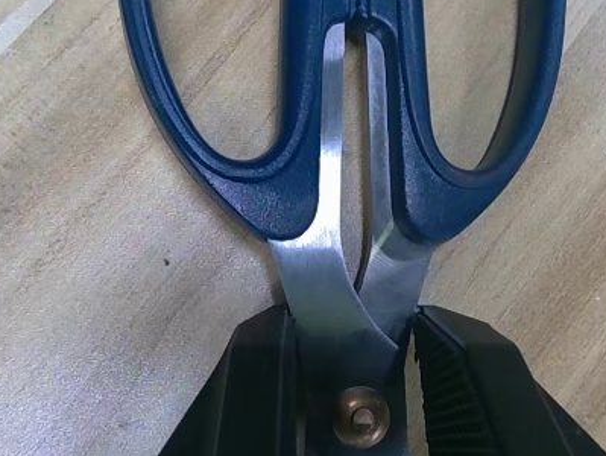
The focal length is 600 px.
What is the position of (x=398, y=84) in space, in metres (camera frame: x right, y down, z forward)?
(0.016, -0.024, 0.102)

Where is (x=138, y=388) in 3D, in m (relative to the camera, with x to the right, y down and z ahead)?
(-0.028, 0.027, 0.100)

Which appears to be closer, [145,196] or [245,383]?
[245,383]

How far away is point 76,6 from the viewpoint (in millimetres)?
111

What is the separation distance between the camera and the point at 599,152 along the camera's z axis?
11.8 centimetres

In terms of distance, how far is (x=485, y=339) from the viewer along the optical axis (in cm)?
8.3

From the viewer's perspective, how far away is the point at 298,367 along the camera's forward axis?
3.71 inches

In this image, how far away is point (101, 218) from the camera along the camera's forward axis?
104 mm

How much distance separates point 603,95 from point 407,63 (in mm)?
46

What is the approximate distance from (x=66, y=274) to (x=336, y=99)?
0.180 feet

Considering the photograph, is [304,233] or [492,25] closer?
[304,233]

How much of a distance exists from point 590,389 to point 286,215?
0.066m

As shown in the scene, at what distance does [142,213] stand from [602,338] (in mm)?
88

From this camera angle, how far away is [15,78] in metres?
0.108

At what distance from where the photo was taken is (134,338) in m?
0.101

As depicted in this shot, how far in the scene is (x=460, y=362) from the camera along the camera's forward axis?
7.8 centimetres

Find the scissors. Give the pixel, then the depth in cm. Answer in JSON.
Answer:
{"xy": [347, 275], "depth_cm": 9.7}
